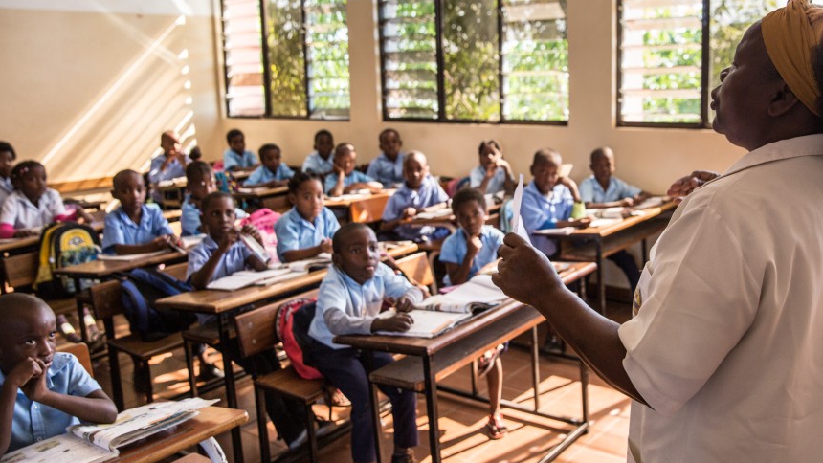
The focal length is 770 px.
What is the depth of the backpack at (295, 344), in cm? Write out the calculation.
Endpoints: (300, 297), (306, 379)
Real span ≈ 31.3 cm
Span in the image = √((306 − 300)² + (379 − 297)²) = 82 px
Depth = focal length × real span ÷ span in the image = 770 × 31.3 ÷ 82 = 293.9 cm
